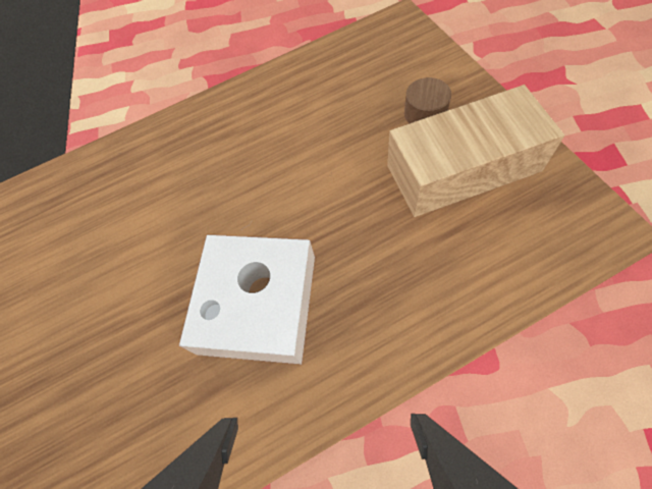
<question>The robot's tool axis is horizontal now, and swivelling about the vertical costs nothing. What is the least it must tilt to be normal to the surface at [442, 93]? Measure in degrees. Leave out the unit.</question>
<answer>90</answer>
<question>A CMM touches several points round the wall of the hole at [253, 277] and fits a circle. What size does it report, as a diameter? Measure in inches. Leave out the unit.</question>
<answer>0.9</answer>
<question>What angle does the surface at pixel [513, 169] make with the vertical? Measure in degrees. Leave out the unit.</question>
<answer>0</answer>
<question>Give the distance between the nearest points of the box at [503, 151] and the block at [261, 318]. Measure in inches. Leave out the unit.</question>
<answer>3.2</answer>
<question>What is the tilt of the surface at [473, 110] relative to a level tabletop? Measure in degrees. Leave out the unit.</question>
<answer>0</answer>
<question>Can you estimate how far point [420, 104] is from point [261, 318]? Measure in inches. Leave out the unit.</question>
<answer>8.3</answer>
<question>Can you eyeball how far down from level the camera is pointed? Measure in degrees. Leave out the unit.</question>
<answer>64</answer>
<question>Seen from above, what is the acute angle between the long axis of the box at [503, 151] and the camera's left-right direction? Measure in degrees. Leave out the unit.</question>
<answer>19</answer>
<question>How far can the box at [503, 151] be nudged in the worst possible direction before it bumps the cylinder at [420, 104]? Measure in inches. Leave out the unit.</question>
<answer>0.8</answer>
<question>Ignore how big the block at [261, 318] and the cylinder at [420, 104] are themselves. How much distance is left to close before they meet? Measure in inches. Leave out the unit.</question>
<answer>5.7</answer>
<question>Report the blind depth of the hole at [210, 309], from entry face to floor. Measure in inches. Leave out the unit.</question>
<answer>0.4</answer>
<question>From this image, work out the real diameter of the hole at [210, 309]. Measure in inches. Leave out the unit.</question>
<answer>0.5</answer>
